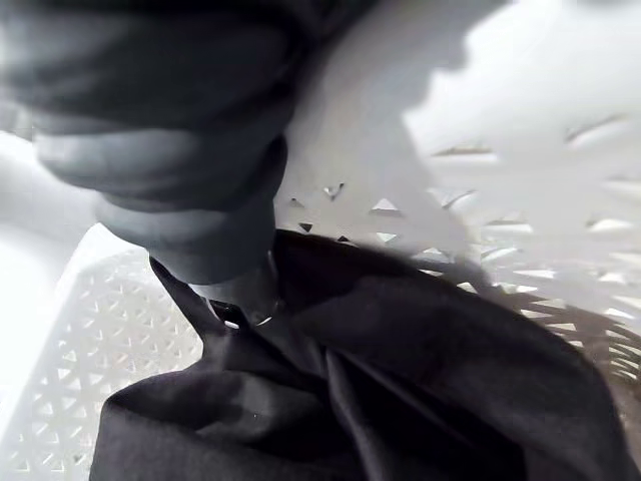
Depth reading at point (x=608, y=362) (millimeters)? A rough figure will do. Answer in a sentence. Looking through the camera, point (x=608, y=362) is about 95 mm away.
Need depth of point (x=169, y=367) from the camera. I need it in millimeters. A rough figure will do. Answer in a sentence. In this image, the depth of point (x=169, y=367) is roughly 181 mm.
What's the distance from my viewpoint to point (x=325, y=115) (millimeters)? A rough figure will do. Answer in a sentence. The distance from the camera to point (x=325, y=115) is 62 mm.
